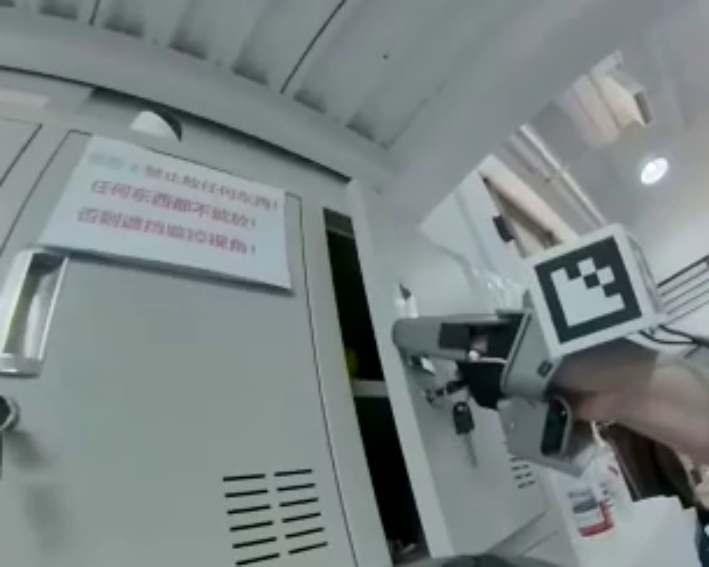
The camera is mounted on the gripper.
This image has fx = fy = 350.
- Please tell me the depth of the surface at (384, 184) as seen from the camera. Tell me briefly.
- About 1.54 metres from the camera.
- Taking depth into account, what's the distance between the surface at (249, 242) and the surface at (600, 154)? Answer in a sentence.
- It comes to 5.12 metres.
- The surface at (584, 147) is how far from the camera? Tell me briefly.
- 3.91 metres from the camera.
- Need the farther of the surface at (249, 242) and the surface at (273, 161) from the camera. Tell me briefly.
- The surface at (273, 161), by depth.
